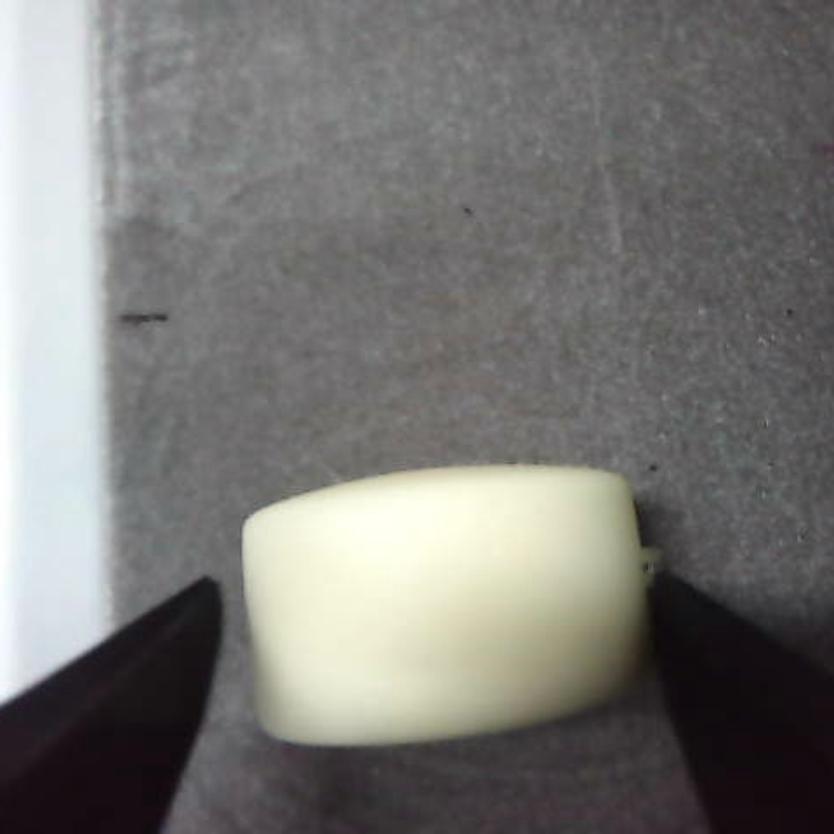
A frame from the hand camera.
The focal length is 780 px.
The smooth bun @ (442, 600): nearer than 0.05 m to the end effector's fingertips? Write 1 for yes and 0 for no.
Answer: 1
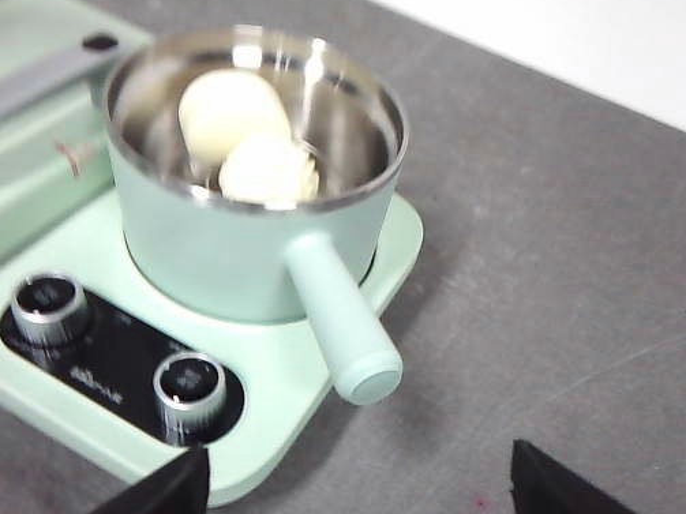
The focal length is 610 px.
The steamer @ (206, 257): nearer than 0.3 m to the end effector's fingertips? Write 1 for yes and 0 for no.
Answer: 1
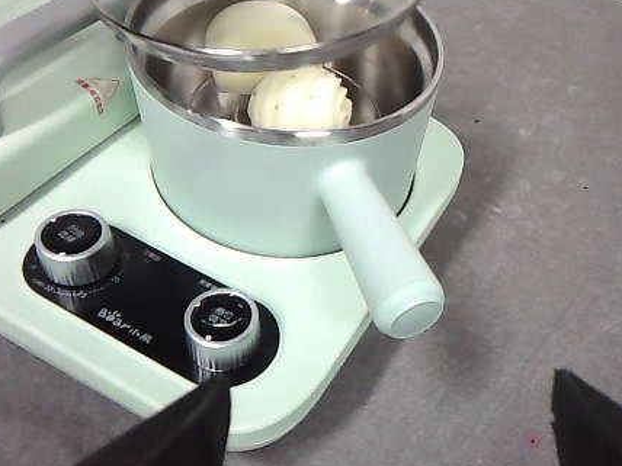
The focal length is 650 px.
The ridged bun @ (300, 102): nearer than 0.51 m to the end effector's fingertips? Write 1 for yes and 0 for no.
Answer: 1
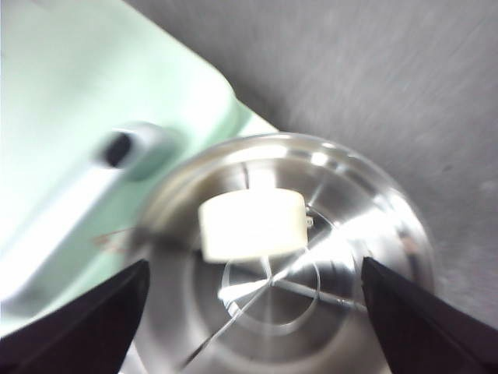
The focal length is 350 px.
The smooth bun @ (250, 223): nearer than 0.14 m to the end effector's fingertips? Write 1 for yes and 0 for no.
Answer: 1
